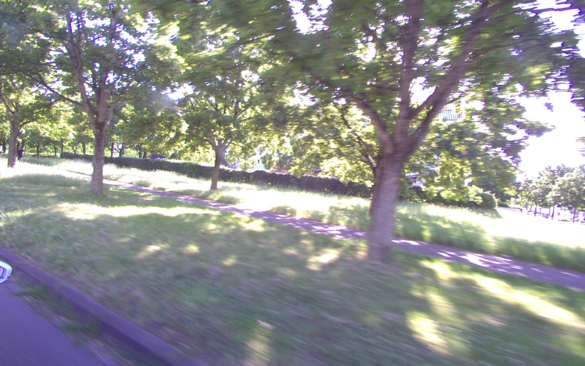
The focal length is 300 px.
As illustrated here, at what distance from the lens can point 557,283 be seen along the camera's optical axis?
5.76m

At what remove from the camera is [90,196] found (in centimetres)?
1031

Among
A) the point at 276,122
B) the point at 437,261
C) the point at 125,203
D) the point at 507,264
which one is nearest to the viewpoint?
the point at 437,261

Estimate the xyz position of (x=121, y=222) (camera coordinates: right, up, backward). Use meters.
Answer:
(-3.84, -0.66, -6.70)

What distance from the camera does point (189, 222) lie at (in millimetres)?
7738

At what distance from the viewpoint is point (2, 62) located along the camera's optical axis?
327 inches

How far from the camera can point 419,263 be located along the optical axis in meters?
6.19

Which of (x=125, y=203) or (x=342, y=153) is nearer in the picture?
(x=125, y=203)

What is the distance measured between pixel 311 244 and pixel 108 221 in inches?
177

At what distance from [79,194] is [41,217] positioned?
5.08m

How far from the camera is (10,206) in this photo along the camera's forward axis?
7.04 meters

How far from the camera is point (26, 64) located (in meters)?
9.08

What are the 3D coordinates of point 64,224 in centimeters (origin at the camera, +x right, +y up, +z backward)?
(-448, -63, -588)

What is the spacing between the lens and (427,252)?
24.8 feet

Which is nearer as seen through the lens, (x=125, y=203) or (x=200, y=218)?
(x=200, y=218)

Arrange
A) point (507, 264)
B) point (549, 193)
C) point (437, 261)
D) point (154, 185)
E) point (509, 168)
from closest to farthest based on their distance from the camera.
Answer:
point (437, 261)
point (507, 264)
point (509, 168)
point (154, 185)
point (549, 193)

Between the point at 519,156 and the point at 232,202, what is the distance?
1255cm

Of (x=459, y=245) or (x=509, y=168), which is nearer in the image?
(x=459, y=245)

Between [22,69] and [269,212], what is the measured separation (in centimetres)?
934

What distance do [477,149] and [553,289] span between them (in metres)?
6.97

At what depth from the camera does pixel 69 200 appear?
9.05 meters

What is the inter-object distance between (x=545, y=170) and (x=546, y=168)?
0.32 m

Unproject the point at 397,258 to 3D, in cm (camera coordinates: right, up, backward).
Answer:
(216, -134, -625)
